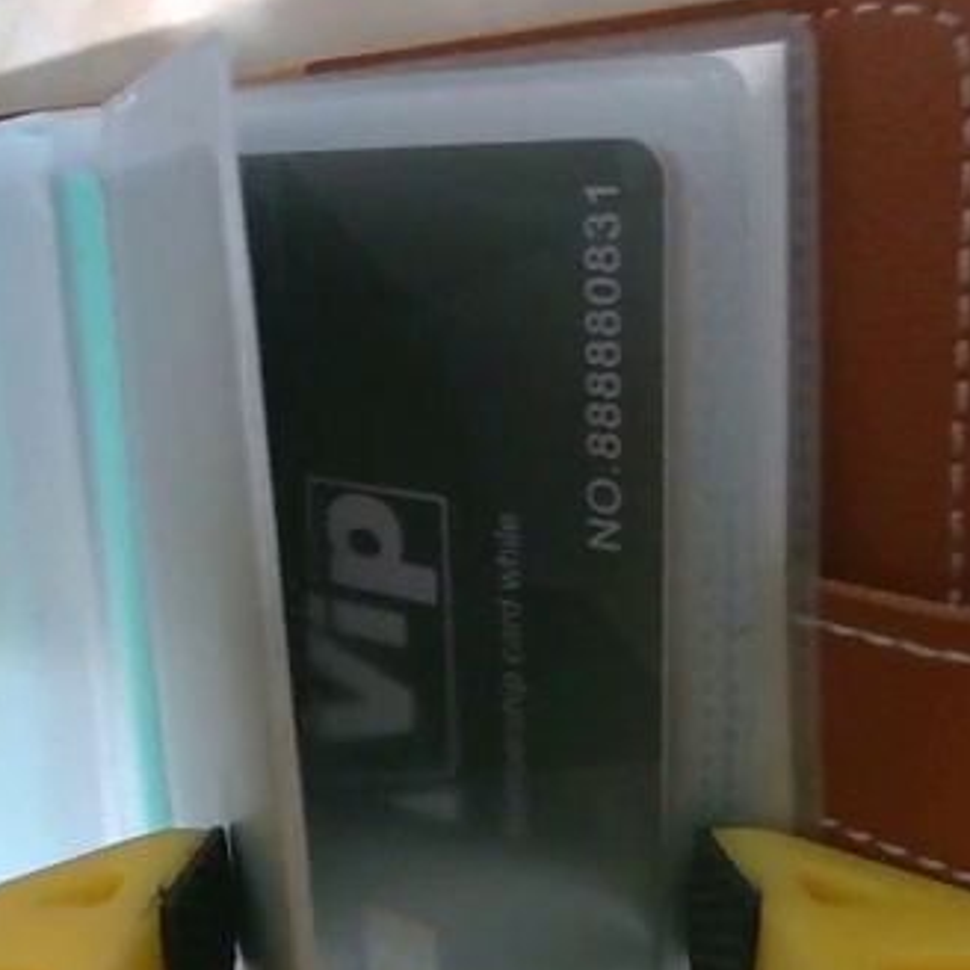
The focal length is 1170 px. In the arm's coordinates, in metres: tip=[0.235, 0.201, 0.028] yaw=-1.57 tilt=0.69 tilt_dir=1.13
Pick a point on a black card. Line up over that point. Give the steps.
Black card: pixel (456, 584)
Spot straight below the gripper: (511, 852)
Error right in the picture ≈ -0.004 m
Error up in the picture ≈ 0.023 m
Picture right, in the arm's axes = (cos(yaw), sin(yaw)) = (cos(-1.57), sin(-1.57)) = (0.001, -1.000)
Picture up, in the arm's axes = (-sin(yaw), cos(yaw)) = (1.000, 0.001)
Move = error right × picture right + error up × picture up = -0.004 × (0.001, -1.000) + 0.023 × (1.000, 0.001) = (0.023, 0.004) m
Target = tip + move = (0.235, 0.201) + (0.023, 0.004) = (0.258, 0.205) m
Distance to move = √(0.023² + 0.004²) = 0.023 m
Lined up already (within 0.02 m)? 0.023 ≥ 0.02, so no
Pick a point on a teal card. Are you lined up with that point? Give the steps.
Teal card: pixel (116, 527)
Spot straight below the gripper: (511, 852)
Error right in the picture ≈ -0.046 m
Error up in the picture ≈ 0.022 m
Picture right, in the arm's axes = (cos(yaw), sin(yaw)) = (cos(-1.57), sin(-1.57)) = (0.001, -1.000)
Picture up, in the arm's axes = (-sin(yaw), cos(yaw)) = (1.000, 0.001)
Move = error right × picture right + error up × picture up = -0.046 × (0.001, -1.000) + 0.022 × (1.000, 0.001) = (0.022, 0.046) m
Target = tip + move = (0.235, 0.201) + (0.022, 0.046) = (0.257, 0.247) m
Distance to move = √(0.022² + 0.046²) = 0.051 m
Lined up (within 0.02 m)? 0.051 ≥ 0.02, so no
